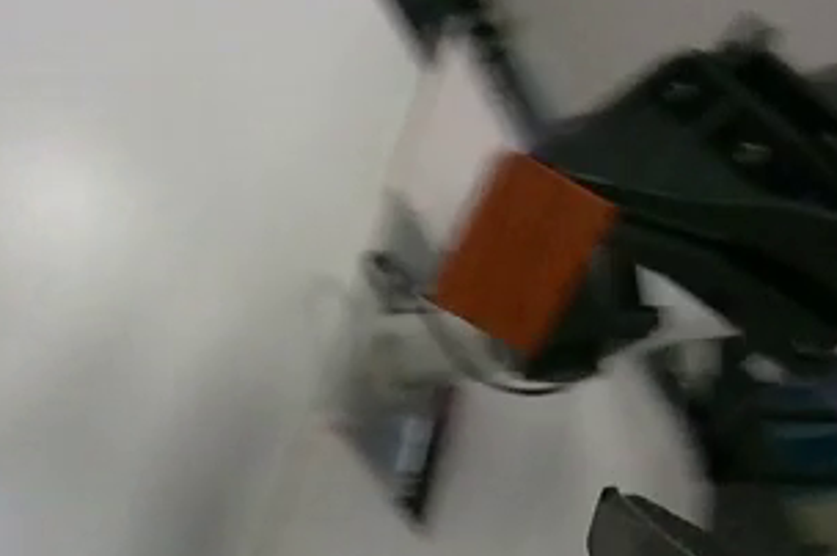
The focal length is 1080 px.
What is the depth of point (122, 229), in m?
0.515
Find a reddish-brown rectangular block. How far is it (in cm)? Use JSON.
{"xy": [510, 273], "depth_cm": 26.3}
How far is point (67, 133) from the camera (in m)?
0.497
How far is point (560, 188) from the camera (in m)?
0.260
